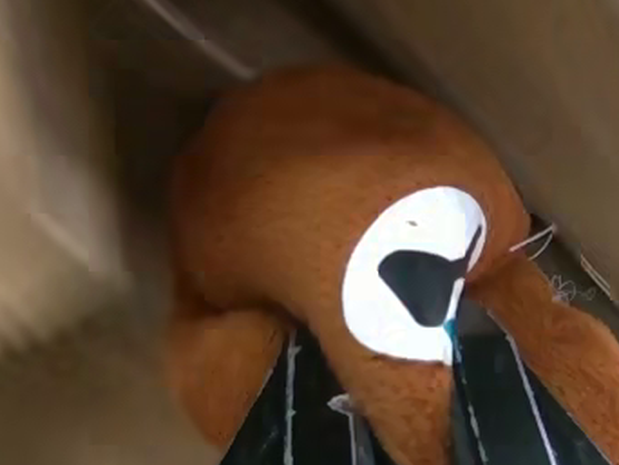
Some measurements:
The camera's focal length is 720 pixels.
From the lens, the round brown plush toy at (339, 207) is about 81mm away.
From the viewpoint of this photo, the surface at (491, 335) is 75mm away.
The distance from the round brown plush toy at (339, 207) to the surface at (491, 335) is 22mm.
The z-distance from the camera to the surface at (342, 160) is 86mm.
distance from the surface at (342, 160) to the surface at (485, 297) is roughly 27mm
The surface at (513, 270) and the surface at (221, 406) sit about 44mm from each other.
